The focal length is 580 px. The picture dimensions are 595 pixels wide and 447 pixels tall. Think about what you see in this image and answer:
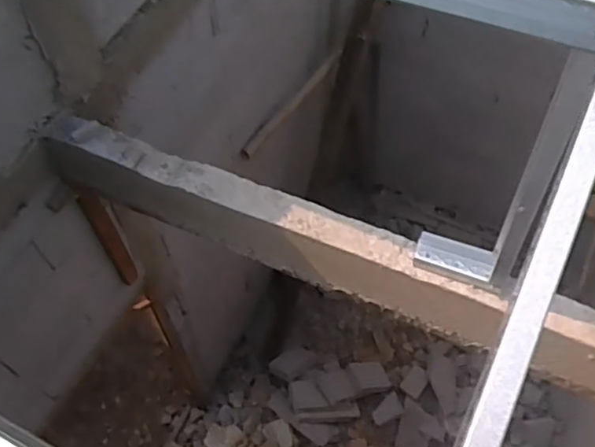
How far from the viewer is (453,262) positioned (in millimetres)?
1322

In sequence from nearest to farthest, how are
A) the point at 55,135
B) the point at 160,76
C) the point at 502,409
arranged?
the point at 502,409, the point at 55,135, the point at 160,76

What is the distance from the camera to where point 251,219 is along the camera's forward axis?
147.7 centimetres

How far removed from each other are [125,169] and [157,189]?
0.102m

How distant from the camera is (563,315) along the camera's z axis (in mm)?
1243

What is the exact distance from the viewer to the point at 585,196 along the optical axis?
2.180 feet

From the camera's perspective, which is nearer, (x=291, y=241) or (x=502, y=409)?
(x=502, y=409)

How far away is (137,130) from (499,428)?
169.6cm

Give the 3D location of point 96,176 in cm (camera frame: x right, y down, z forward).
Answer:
(-57.5, -13.3, 163.3)

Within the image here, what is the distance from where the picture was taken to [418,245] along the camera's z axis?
4.408 ft

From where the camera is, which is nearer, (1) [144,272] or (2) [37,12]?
(2) [37,12]

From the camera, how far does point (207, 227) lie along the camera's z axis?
155.9 cm

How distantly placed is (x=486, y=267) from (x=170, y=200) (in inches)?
31.53

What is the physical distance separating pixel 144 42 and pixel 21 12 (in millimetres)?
551

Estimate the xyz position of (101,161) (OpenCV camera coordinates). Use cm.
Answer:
(-51.5, -16.2, 150.6)

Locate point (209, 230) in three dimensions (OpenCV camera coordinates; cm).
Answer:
(-23.5, 2.0, 154.5)

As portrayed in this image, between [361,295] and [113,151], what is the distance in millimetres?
742

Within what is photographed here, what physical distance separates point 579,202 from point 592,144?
2.87 inches

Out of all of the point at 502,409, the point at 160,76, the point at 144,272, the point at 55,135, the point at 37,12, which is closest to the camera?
the point at 502,409

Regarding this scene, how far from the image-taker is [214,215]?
59.23 inches

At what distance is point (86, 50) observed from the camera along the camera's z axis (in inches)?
63.78

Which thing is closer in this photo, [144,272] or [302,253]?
[302,253]

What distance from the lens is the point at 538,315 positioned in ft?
2.055
